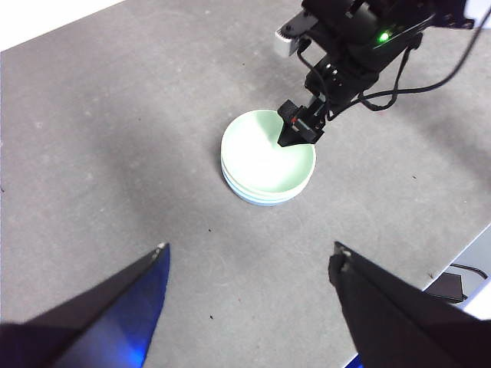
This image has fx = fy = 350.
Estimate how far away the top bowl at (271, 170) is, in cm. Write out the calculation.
Actual span ≈ 14.3 cm
Edge pixels: (230, 123), (301, 188)
Span in pixels = √((301 − 230)² + (188 − 123)²) = 96 px
Depth = focal length × actual span ÷ span in pixels = 350 × 14.3 ÷ 96 = 52.1 cm
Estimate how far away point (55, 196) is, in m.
0.540
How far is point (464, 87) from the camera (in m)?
0.687
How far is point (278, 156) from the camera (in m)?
0.527
